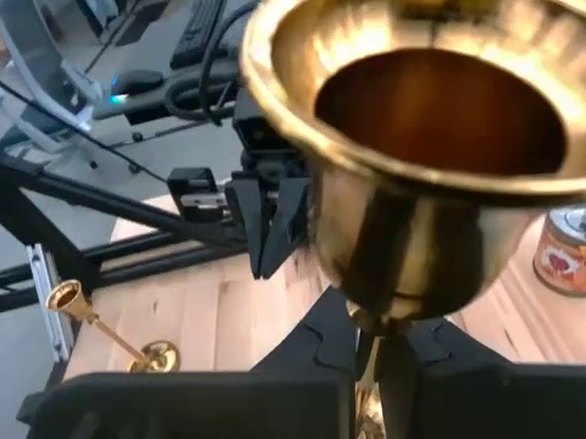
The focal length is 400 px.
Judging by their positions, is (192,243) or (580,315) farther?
(192,243)

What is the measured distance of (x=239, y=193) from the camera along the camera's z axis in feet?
1.008

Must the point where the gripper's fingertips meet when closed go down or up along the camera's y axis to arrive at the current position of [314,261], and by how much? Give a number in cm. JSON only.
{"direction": "down", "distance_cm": 3.7}

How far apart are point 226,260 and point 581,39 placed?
0.532m

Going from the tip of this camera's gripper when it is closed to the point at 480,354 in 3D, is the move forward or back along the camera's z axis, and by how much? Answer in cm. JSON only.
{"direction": "back", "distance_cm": 4.6}

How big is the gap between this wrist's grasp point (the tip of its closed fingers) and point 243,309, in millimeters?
416

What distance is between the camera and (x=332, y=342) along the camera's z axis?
6.7 cm

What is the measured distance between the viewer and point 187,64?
949 mm

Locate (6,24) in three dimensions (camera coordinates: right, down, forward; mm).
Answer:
(-1263, -863, 1867)

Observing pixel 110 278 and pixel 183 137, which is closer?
pixel 110 278

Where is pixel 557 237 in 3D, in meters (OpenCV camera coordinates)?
(0.261, 0.017, 0.370)

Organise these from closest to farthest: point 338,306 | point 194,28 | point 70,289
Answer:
point 338,306
point 70,289
point 194,28

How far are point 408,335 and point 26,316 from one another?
68.0 cm

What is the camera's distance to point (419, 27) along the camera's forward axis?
7.7 cm

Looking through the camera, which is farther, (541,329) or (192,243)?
(192,243)

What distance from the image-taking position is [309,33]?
0.232 feet

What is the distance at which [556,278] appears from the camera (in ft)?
1.306

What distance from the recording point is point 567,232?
1.175 feet

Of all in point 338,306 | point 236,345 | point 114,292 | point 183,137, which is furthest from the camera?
point 183,137

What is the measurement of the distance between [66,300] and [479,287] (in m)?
0.397

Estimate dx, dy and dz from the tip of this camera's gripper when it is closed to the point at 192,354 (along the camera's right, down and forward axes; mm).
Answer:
(-138, 140, 371)

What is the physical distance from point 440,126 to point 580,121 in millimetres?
25

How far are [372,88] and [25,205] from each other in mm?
532

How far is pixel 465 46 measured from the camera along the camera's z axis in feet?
0.249

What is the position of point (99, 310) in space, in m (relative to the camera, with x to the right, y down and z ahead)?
(-0.266, 0.126, 0.569)

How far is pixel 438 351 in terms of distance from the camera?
0.063 m

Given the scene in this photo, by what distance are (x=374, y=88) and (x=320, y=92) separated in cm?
1.3
